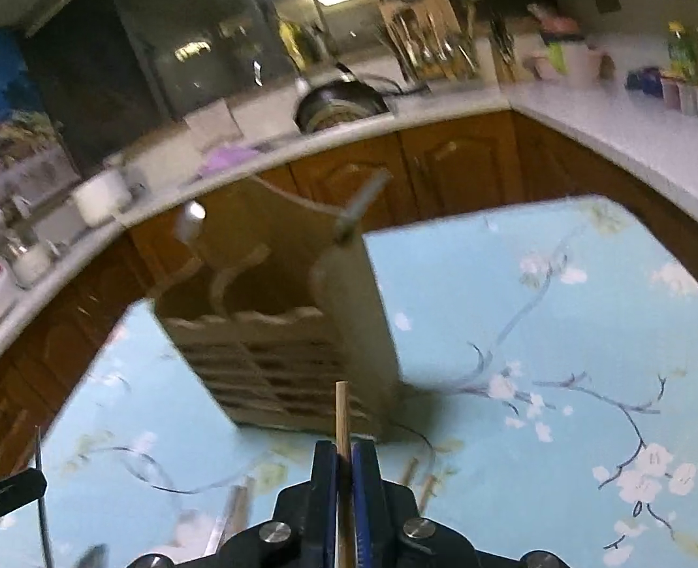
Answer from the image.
(1) Determine whether the point at (132, 476) or the point at (502, 163) is closer to the camera. Answer in a sentence.
Solution: Of the point at (132, 476) and the point at (502, 163), nearest the camera position is the point at (132, 476).
(2) Estimate how far from the lens the point at (238, 489) is. Answer in a sentence.
Solution: From the lens, the point at (238, 489) is about 250mm away.
(3) How far is the point at (460, 259) from me, looking through this camera? Answer in a sentence.
Solution: The point at (460, 259) sits 412mm from the camera.
(4) is the point at (110, 365) closer than 200mm to the camera
Solution: nope
